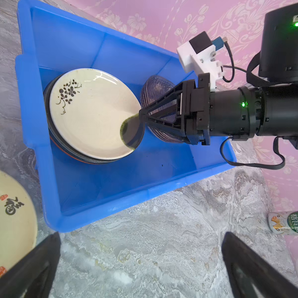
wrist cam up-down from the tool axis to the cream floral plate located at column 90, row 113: 1 centimeter up
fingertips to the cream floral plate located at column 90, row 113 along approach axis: 20 centimeters
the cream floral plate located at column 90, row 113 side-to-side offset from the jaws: 8 centimeters left
